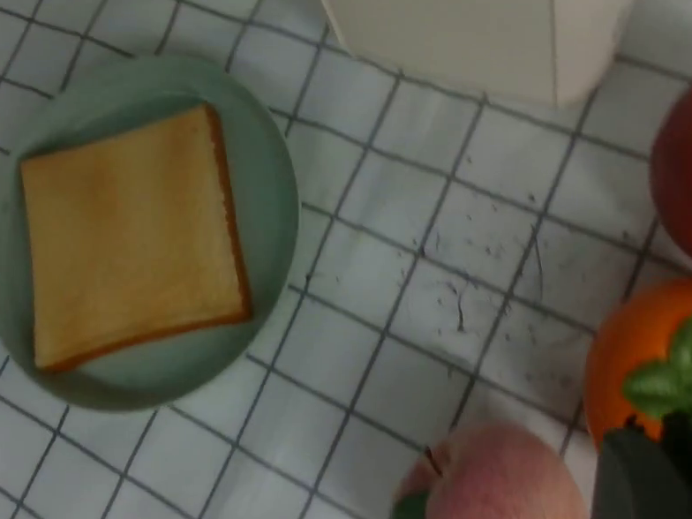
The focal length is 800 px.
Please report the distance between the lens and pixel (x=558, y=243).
Somewhere near 14.5 inches.
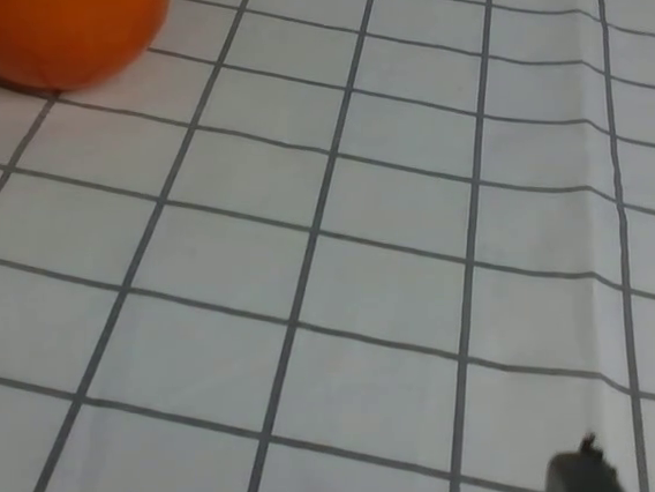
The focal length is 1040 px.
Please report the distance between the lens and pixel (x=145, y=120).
Somewhere near 14.0 inches.
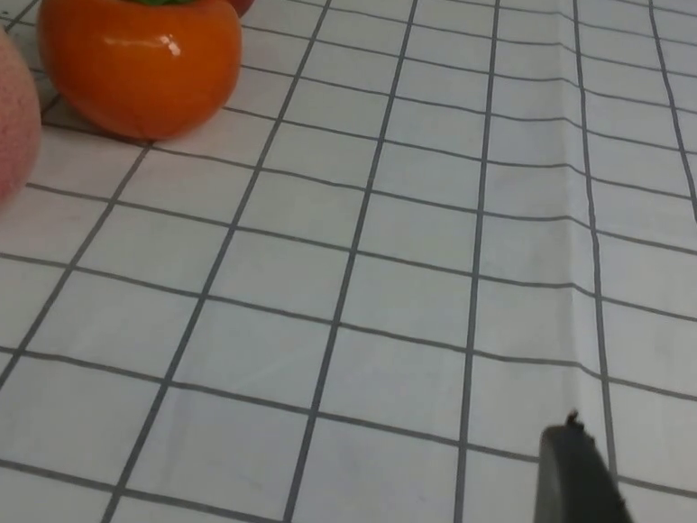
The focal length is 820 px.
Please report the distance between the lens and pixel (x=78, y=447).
Somewhere near 9.6 inches.
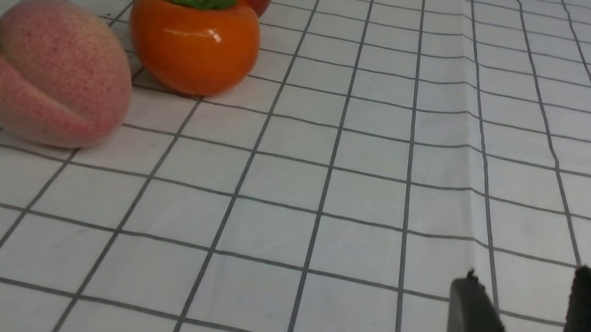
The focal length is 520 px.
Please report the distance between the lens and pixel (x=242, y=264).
Somewhere near 10.4 inches.
